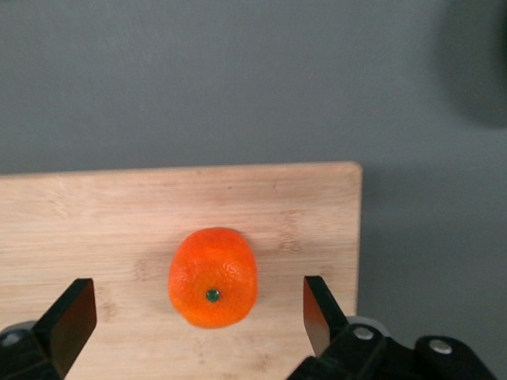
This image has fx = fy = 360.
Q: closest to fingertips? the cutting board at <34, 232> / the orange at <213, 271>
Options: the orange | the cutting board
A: the orange
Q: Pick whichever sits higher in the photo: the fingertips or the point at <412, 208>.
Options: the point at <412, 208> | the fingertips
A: the point at <412, 208>
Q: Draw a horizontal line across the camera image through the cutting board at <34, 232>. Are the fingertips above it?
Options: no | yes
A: no
